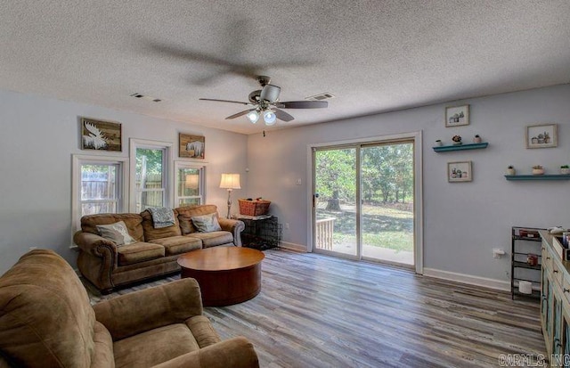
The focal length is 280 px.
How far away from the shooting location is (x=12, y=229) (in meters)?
3.57

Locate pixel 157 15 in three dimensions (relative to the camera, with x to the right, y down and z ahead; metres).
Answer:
(-0.88, -1.16, 1.96)

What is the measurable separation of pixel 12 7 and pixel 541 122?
5.03m

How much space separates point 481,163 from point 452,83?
3.95ft

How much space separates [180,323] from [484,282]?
3750 mm

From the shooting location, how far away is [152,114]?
4.73 metres

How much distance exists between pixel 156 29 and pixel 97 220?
2.98 m

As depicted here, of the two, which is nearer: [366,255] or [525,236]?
[525,236]

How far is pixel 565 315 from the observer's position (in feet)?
5.31

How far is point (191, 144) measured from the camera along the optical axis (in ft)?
17.7

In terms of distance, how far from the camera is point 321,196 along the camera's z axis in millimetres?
5398

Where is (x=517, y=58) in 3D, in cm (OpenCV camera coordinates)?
(211, -114, 257)

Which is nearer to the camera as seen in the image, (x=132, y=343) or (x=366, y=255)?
(x=132, y=343)

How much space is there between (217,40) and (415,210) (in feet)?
11.6

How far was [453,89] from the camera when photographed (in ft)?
11.2

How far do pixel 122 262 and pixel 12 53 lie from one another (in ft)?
7.86

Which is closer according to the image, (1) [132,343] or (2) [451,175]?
(1) [132,343]

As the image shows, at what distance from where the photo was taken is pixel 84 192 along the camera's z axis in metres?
4.25

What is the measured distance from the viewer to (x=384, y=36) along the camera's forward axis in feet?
7.26

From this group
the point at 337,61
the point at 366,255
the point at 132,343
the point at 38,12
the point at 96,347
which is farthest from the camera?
the point at 366,255

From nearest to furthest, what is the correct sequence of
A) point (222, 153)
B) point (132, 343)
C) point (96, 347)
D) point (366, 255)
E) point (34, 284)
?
point (34, 284) < point (96, 347) < point (132, 343) < point (366, 255) < point (222, 153)

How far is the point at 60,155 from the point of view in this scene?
12.9 ft

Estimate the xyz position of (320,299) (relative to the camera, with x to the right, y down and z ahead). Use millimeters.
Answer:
(405, 1334, 3264)
